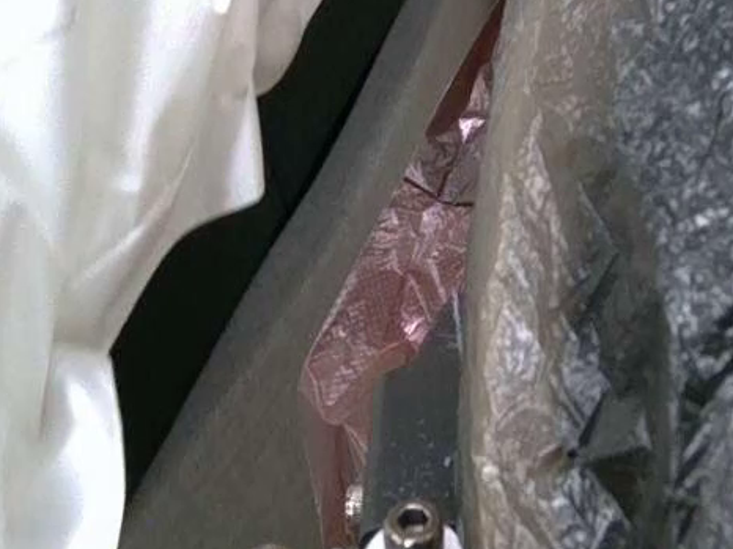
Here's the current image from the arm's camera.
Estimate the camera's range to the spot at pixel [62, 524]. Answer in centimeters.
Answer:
27.4 centimeters.
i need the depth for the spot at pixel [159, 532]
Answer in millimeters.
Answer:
474 millimeters.
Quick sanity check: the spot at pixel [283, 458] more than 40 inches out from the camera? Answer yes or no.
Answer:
No.
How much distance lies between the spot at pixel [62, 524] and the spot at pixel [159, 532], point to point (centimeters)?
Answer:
20.8 centimeters.
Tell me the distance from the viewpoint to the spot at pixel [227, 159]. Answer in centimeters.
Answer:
32.9 centimeters.
